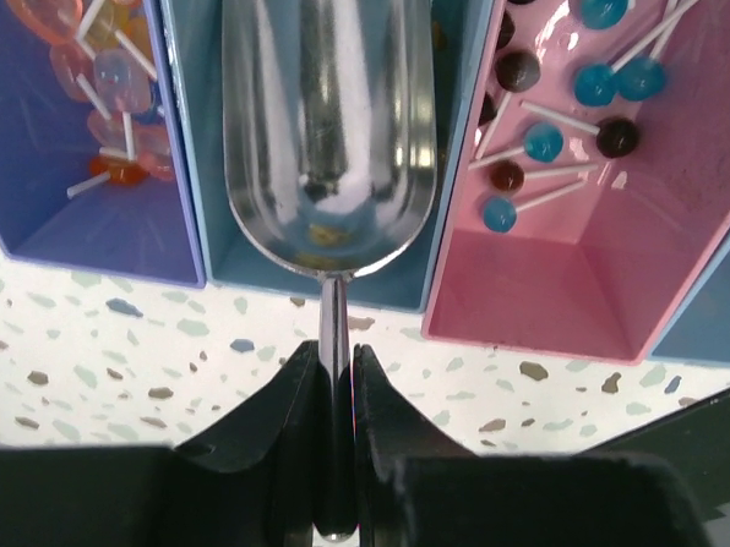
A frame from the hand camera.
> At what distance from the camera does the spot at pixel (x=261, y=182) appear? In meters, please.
0.141m
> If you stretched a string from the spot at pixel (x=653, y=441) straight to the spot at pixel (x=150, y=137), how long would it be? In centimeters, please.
33.9cm
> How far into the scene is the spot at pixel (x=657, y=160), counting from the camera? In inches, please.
6.3in
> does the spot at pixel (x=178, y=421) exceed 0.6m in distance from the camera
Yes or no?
No
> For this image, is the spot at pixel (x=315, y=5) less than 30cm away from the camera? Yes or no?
Yes
